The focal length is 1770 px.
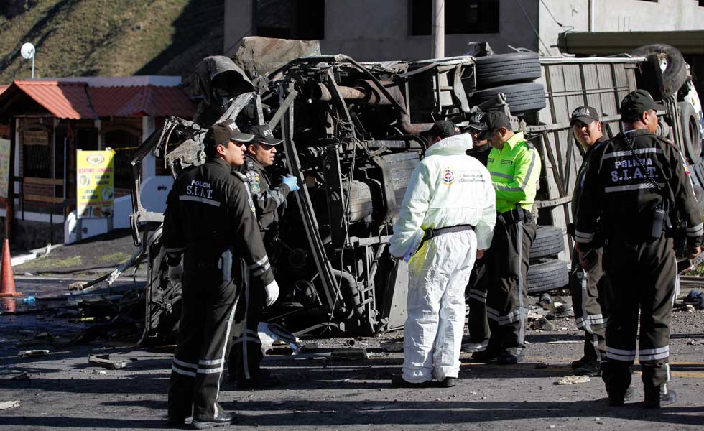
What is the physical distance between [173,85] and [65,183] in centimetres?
489

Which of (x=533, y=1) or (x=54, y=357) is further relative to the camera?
(x=533, y=1)

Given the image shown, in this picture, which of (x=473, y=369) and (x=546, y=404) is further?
(x=473, y=369)

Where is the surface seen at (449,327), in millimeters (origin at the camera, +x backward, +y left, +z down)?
(-12750, -701, 805)

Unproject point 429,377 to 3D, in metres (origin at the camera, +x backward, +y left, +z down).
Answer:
(-12.85, -0.57, 1.18)

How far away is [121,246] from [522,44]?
34.0 ft

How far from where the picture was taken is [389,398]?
12383 mm

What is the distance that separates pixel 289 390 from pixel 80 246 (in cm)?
2932

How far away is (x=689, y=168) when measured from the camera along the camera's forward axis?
2552cm

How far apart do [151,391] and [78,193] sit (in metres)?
27.7

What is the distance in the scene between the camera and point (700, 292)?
69.1 ft

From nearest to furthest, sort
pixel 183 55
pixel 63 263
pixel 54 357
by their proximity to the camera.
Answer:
pixel 54 357, pixel 63 263, pixel 183 55

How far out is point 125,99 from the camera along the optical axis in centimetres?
4528

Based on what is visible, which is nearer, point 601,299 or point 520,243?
point 601,299

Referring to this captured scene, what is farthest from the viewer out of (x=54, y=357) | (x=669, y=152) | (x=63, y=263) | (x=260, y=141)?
(x=63, y=263)

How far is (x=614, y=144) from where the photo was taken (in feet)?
37.8

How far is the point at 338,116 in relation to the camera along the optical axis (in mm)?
17687

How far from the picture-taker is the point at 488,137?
1530 cm

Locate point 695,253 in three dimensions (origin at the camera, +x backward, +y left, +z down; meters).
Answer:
(-11.46, -2.23, 0.25)

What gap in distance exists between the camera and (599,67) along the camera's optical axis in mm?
24641

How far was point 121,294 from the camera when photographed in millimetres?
24281

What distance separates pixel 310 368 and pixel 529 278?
19.4 ft

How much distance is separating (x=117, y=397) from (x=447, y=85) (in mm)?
7910
